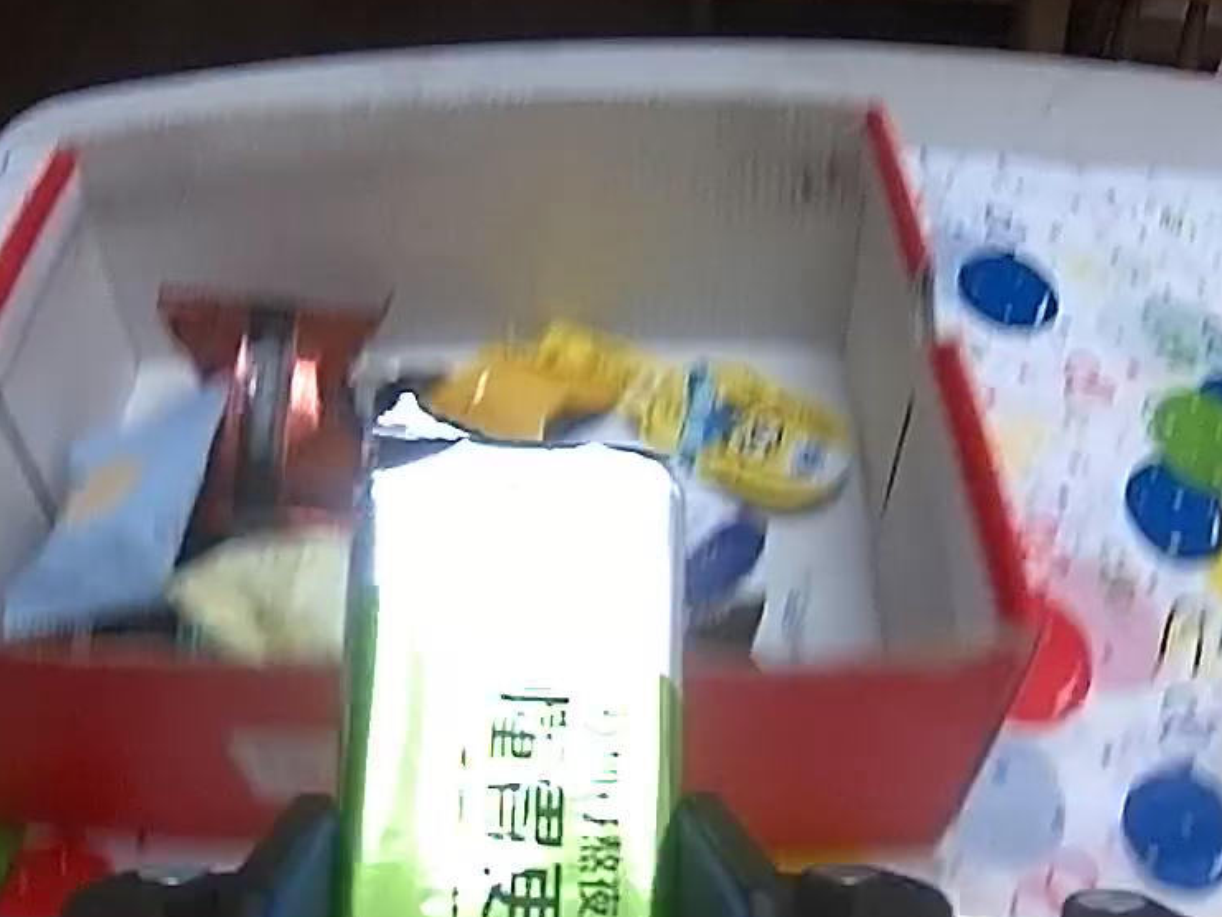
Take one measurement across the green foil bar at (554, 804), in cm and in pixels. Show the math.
True size ≈ 3.9 cm
Endpoints: (341, 797), (673, 809)
Size in the image = √((673 - 341)² + (809 - 797)²) = 332 px
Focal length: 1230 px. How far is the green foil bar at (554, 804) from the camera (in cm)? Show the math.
Depth = focal length × true size / size in the image = 1230 × 3.9 / 332 = 14.4 cm
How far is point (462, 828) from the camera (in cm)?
13.8
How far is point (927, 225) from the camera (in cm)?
50.1
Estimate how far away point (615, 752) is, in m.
0.14
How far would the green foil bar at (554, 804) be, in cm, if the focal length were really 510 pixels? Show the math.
Depth = focal length × true size / size in the image = 510 × 3.9 / 332 = 6.0 cm
